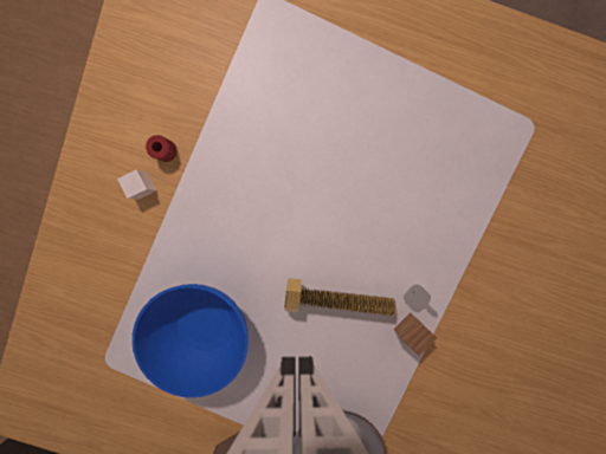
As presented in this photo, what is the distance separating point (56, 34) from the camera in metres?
1.22

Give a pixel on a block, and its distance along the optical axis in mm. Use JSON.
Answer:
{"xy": [414, 333], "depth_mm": 303}

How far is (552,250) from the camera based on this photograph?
32.8cm

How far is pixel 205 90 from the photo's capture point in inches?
12.41

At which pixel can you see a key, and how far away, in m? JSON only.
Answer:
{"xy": [419, 299], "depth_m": 0.325}

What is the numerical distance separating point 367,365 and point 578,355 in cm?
24.2

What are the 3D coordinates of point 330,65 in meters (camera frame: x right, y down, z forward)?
(0.030, -0.172, 0.312)

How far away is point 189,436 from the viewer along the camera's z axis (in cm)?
33.9

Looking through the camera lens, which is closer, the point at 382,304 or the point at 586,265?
the point at 382,304

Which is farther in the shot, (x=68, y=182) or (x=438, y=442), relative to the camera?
(x=438, y=442)

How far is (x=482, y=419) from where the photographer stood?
0.34 meters

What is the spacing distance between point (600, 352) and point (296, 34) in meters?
0.49

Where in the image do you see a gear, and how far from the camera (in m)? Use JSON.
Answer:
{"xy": [155, 147], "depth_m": 0.306}

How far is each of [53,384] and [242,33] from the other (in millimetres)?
443

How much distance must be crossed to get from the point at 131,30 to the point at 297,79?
0.18m

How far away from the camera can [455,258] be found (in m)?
0.33

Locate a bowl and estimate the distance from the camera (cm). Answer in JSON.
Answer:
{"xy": [191, 341], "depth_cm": 32.6}

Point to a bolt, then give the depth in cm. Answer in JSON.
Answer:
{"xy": [336, 300], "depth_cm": 30.4}

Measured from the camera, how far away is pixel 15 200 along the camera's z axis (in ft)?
4.13

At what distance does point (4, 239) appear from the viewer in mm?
1269

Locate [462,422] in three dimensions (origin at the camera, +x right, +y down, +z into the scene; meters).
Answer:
(0.184, 0.227, 0.340)

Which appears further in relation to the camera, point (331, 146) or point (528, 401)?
point (528, 401)

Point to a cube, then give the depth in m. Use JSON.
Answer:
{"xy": [136, 185], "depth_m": 0.299}
